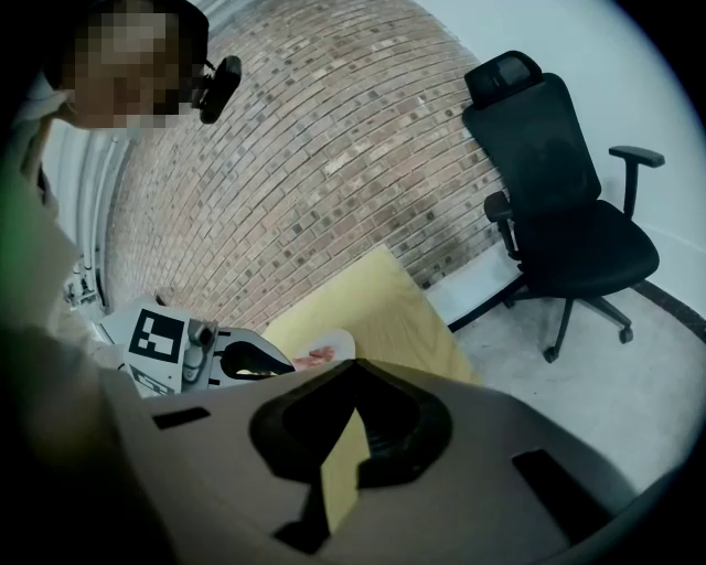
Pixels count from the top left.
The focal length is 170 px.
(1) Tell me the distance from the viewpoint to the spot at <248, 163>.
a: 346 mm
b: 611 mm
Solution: b
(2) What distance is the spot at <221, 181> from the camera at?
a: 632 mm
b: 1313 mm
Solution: a
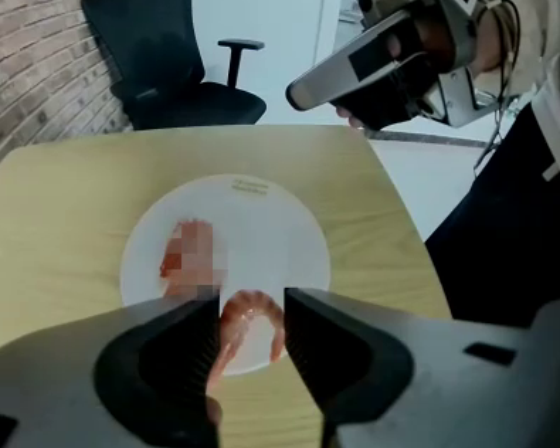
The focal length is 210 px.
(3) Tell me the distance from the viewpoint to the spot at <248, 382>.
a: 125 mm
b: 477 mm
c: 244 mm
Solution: a
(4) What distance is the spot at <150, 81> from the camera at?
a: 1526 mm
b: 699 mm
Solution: b
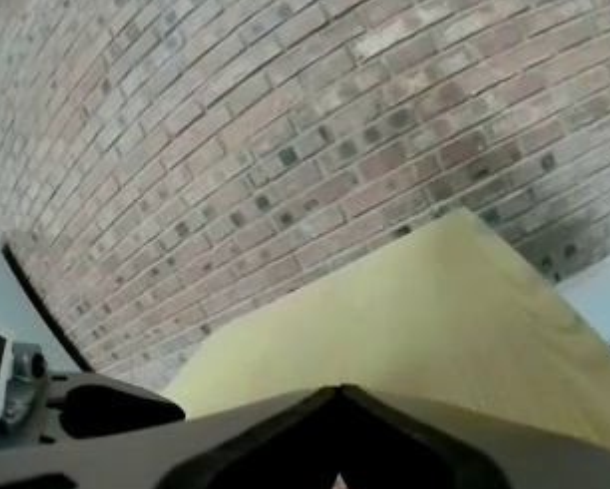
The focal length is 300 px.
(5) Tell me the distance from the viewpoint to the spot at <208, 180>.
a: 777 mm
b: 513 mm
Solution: a
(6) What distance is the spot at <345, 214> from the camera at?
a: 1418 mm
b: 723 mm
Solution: b
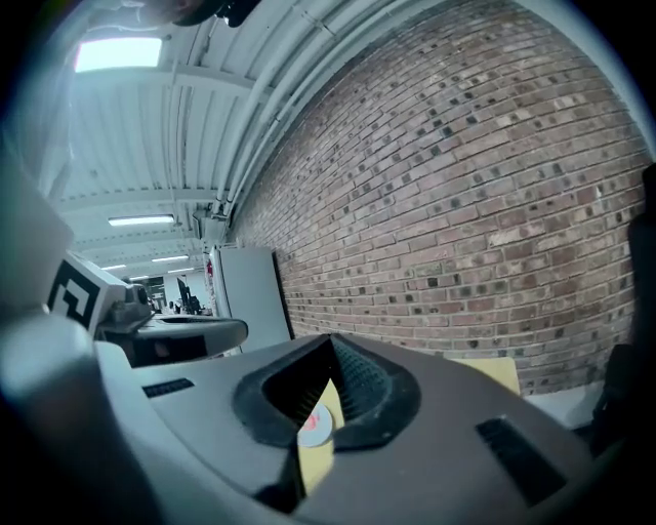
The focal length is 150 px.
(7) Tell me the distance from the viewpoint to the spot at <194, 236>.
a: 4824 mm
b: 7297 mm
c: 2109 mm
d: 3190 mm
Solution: d
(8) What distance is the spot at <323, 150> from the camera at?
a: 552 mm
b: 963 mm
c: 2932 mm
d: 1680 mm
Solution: b
